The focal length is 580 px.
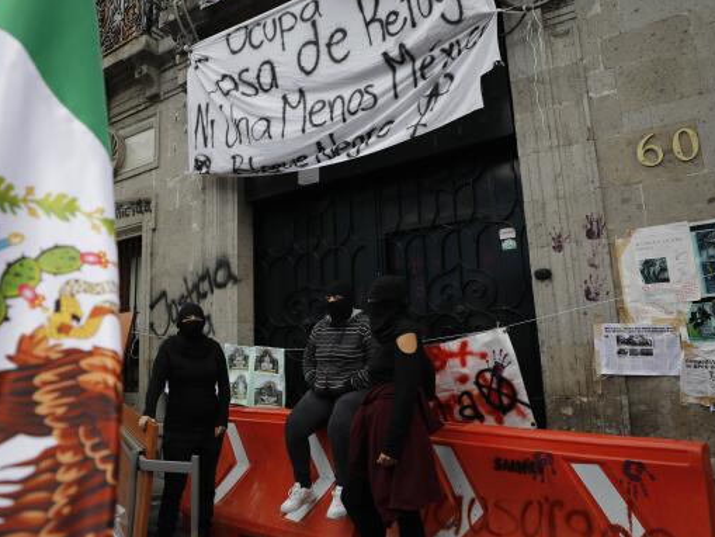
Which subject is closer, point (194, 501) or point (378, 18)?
point (194, 501)

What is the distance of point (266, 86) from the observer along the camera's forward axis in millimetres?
6298

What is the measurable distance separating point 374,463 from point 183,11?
6.13 metres

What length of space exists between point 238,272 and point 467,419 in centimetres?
347

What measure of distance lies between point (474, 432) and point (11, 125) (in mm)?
3321

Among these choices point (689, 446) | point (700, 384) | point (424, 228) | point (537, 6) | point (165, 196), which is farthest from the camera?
point (165, 196)

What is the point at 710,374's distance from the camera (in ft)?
13.4

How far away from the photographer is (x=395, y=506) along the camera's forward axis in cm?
332

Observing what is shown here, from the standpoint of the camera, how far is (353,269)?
21.1ft

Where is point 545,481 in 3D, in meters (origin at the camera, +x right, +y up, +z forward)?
(1.09, -1.23, 3.47)

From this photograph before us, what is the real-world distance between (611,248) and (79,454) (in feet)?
14.2

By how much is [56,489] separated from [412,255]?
5184 mm

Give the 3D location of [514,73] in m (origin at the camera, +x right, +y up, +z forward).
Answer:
(1.40, 1.74, 5.17)

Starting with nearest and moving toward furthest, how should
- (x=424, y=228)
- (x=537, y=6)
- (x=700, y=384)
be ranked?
1. (x=700, y=384)
2. (x=537, y=6)
3. (x=424, y=228)

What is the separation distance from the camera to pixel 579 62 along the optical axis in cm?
484

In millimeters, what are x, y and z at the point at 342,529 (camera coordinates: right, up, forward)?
(-116, -1862, 4236)

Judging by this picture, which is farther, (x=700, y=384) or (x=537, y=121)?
(x=537, y=121)

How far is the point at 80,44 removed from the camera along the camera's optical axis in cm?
125

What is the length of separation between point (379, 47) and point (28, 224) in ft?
16.2

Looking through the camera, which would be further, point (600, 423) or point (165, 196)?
point (165, 196)

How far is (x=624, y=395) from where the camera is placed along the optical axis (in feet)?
14.3

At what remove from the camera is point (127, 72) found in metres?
8.16

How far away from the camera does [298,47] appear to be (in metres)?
6.05
